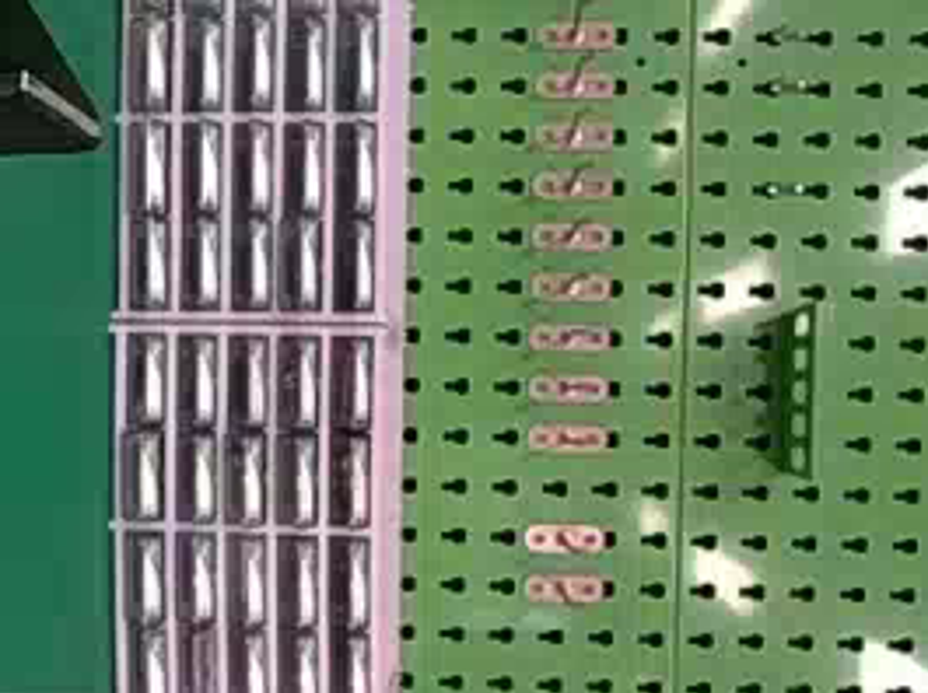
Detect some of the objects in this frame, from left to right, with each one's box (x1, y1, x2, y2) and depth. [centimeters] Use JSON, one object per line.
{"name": "silver metal part", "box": [126, 430, 165, 522], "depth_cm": 60.9}
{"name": "silver metal part", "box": [130, 336, 168, 424], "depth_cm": 61.1}
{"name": "silver metal part", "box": [130, 217, 168, 308], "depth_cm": 61.0}
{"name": "silver metal part", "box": [130, 122, 172, 217], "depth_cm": 60.5}
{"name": "silver metal part", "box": [133, 536, 168, 626], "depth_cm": 61.3}
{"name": "silver metal part", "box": [179, 336, 221, 430], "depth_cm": 61.0}
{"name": "silver metal part", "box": [179, 536, 217, 626], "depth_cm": 61.2}
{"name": "silver metal part", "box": [182, 122, 224, 217], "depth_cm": 60.6}
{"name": "silver metal part", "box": [182, 217, 224, 312], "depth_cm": 61.0}
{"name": "silver metal part", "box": [186, 14, 224, 112], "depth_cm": 59.9}
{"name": "silver metal part", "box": [189, 434, 217, 525], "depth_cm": 60.9}
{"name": "silver metal part", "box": [280, 336, 322, 430], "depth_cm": 60.7}
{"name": "silver metal part", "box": [343, 122, 378, 217], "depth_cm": 60.1}
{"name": "silver metal part", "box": [347, 539, 371, 630], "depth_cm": 61.0}

